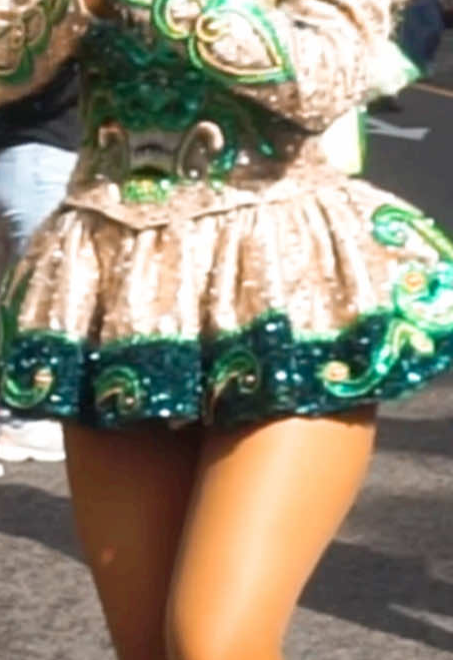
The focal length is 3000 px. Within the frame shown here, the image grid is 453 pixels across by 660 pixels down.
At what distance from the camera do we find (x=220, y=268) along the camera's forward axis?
3.72 m

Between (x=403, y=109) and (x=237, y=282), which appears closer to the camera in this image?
(x=237, y=282)

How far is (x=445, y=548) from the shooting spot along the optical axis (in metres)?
7.30

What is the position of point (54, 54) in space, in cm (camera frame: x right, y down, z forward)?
(-22, -35, 376)

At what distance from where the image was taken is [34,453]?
8645 mm

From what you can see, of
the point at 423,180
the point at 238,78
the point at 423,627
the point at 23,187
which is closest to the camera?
the point at 238,78

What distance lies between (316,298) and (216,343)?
13 cm

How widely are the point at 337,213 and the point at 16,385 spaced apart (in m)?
0.46

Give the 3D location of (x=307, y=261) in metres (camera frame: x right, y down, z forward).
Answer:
(0.10, -0.08, 3.71)

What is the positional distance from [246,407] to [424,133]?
1924 centimetres

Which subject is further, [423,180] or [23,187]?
[423,180]

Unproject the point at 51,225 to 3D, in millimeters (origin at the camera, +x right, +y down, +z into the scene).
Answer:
(-226, -134, 3873)

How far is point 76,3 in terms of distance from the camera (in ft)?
12.2

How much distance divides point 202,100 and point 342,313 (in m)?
0.32

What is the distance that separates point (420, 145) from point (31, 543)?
14.2 meters

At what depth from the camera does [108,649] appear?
6264 millimetres

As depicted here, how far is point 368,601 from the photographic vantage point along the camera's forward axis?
22.1 feet

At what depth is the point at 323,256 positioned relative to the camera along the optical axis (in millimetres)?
3723

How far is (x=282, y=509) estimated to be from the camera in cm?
365

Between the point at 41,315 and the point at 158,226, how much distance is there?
0.20 m

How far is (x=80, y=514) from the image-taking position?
3840 millimetres

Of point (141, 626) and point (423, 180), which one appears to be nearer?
point (141, 626)

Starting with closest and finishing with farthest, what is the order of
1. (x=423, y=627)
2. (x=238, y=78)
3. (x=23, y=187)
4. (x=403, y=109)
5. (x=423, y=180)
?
1. (x=238, y=78)
2. (x=423, y=627)
3. (x=23, y=187)
4. (x=423, y=180)
5. (x=403, y=109)
